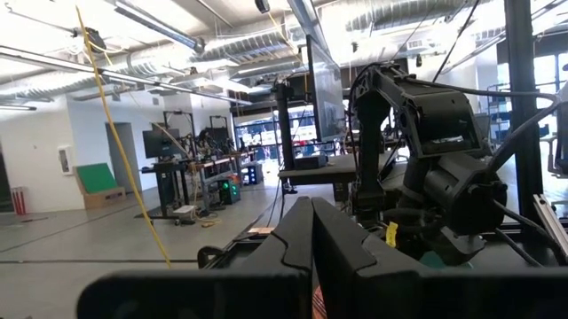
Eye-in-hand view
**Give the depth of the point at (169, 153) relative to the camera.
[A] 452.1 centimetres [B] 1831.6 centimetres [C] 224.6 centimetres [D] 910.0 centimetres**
[A]

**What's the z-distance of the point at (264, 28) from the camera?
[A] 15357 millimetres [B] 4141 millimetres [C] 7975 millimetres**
[B]

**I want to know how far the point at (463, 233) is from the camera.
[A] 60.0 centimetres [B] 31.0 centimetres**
[B]

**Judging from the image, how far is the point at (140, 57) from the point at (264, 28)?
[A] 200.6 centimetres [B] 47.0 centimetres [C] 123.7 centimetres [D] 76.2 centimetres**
[A]

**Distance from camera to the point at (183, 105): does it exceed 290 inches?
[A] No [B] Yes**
[A]

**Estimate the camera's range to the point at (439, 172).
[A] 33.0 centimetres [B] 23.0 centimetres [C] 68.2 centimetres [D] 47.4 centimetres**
[A]

